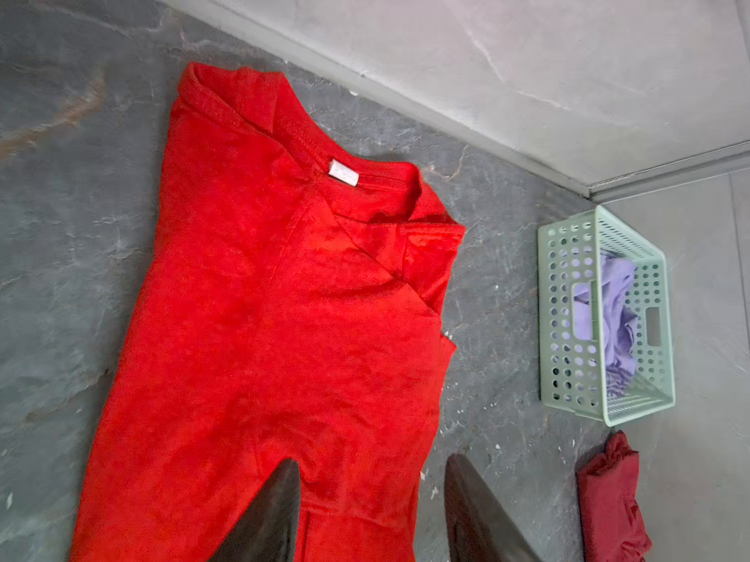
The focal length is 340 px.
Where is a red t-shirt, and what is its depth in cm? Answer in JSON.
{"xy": [288, 349], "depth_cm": 24.3}
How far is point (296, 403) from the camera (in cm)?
24.5
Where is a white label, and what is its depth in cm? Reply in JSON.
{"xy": [341, 172], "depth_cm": 27.9}
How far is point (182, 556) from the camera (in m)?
0.19
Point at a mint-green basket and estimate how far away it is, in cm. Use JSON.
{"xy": [572, 241], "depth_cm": 44.1}
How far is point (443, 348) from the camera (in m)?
0.34
